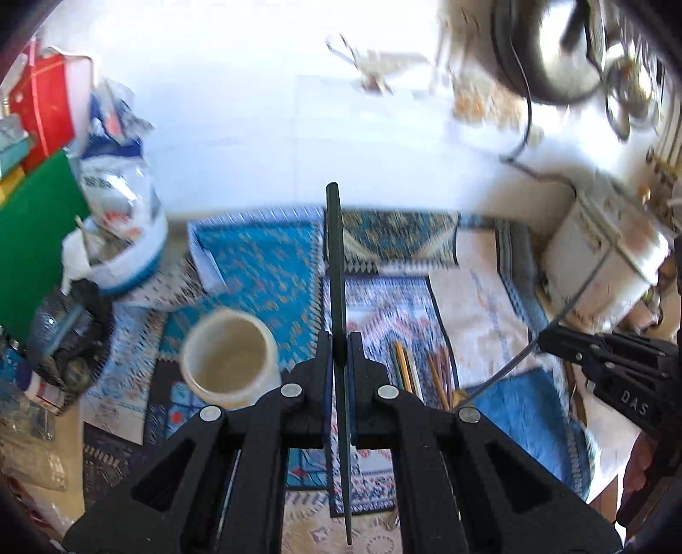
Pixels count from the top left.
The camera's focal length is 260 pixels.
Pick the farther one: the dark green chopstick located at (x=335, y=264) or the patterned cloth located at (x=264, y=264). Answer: patterned cloth
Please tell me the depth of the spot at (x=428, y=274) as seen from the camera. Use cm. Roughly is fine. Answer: 42
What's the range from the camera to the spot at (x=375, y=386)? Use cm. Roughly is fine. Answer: 8
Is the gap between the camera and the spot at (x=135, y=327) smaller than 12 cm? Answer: no
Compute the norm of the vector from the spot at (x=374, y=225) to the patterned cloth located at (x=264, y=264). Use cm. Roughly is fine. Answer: 19
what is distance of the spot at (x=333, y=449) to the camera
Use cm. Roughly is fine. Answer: 24
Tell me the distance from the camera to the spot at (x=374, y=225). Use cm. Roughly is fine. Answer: 44
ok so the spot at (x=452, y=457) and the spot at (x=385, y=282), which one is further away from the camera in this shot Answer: spot at (x=385, y=282)
